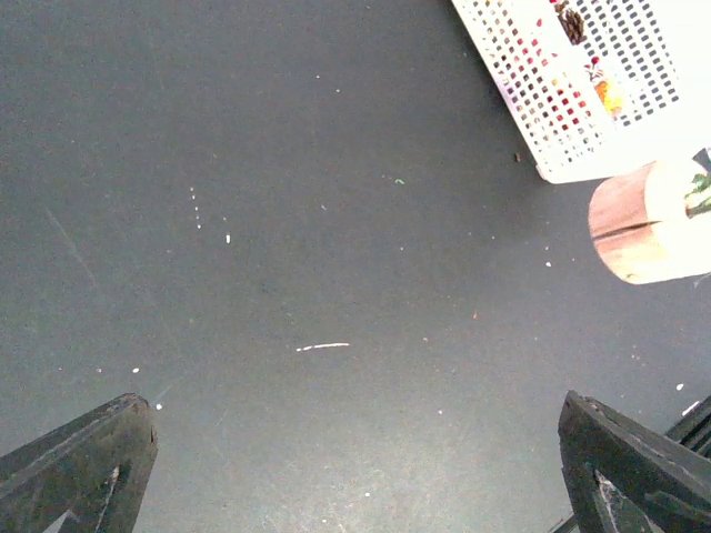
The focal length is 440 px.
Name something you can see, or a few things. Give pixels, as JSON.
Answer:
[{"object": "white perforated basket", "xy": [589, 78]}]

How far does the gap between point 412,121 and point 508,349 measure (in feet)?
0.762

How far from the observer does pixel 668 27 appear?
511 mm

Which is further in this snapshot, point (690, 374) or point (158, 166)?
point (690, 374)

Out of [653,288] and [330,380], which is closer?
[330,380]

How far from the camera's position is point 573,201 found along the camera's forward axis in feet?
1.667

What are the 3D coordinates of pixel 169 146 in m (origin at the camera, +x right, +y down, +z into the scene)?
(-0.129, -0.085, 0.298)

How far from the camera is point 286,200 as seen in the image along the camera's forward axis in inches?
13.03

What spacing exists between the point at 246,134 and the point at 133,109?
0.076 metres

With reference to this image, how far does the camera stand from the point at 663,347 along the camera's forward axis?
53.1 cm

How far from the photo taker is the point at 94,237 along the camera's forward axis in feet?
0.866

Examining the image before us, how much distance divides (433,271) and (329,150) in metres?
0.137

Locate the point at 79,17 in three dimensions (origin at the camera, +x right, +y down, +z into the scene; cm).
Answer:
(-18.6, -17.0, 29.0)

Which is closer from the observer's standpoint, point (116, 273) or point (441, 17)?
point (116, 273)

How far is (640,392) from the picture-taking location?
1.605ft

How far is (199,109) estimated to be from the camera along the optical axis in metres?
0.315

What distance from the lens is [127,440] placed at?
0.084 meters

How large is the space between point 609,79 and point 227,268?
0.508m
